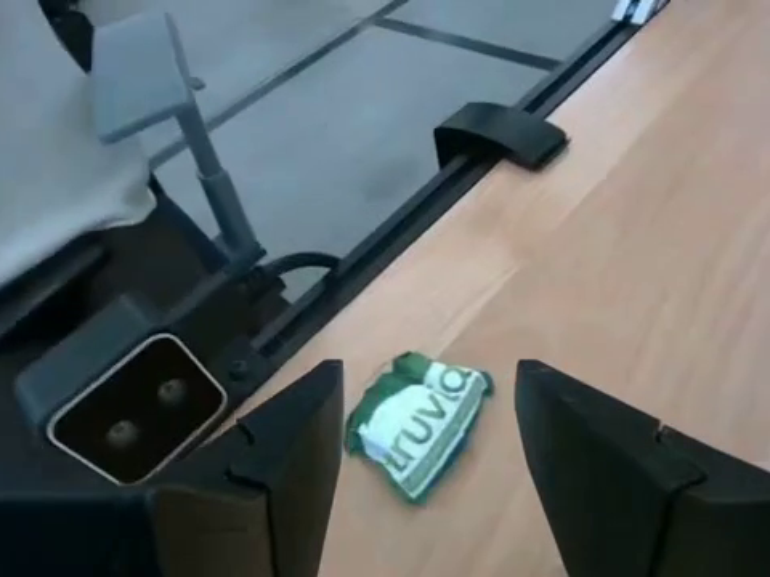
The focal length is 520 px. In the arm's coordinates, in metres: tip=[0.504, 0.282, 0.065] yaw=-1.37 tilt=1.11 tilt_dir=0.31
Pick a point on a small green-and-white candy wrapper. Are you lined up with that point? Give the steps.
Small green-and-white candy wrapper: pixel (413, 417)
Going straight down, the gripper lands at: (460, 492)
Offset right in the image ≈ -0.012 m
Offset up in the image ≈ 0.022 m
Image right, in the arm's axes = (cos(yaw), sin(yaw)) = (cos(-1.37), sin(-1.37)) = (0.199, -0.980)
Image up, in the arm's axes = (-sin(yaw), cos(yaw)) = (0.980, 0.199)
Move = offset right · image right + offset up · image up = -0.012 · (0.199, -0.980) + 0.022 · (0.980, 0.199) = (0.019, 0.016) m
Goal = tip + move = (0.504, 0.282) + (0.019, 0.016) = (0.523, 0.298) m
Length of the move = √(0.019² + 0.016²) = 0.025 m
Lined up (within 0.02 m)? 0.025 ≥ 0.02, so no
